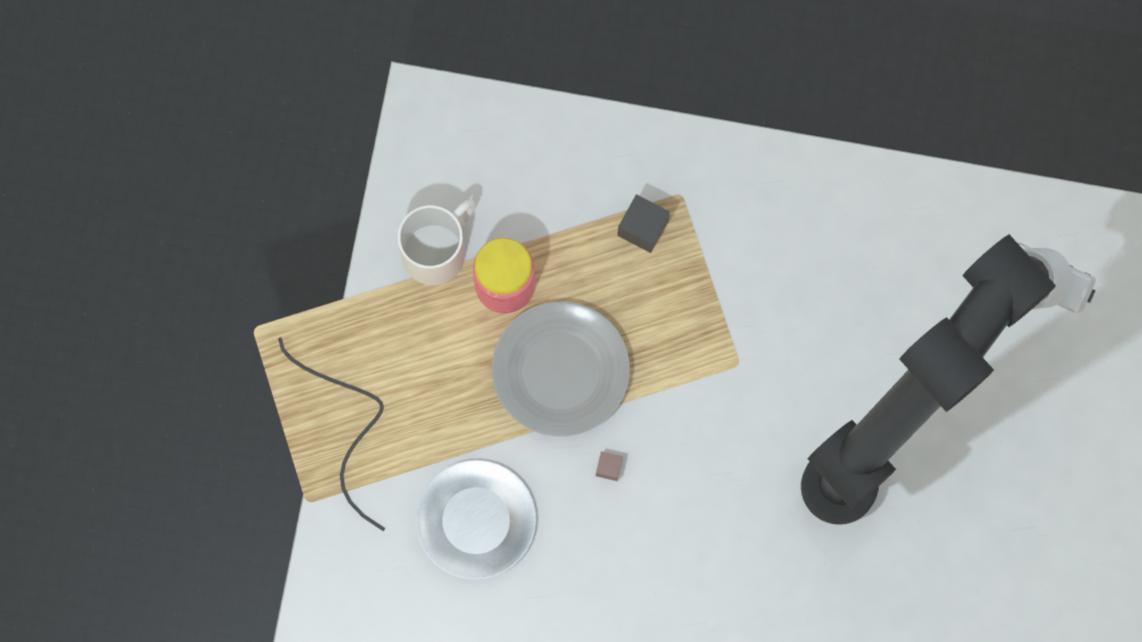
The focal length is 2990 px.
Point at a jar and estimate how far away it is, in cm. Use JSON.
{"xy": [503, 275], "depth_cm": 368.5}
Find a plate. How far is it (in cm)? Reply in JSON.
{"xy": [560, 368], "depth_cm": 377.3}
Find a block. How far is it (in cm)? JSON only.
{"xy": [608, 465], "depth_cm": 372.4}
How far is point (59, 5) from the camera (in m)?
4.526
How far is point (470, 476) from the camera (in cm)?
373.9
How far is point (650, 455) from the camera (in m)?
3.756
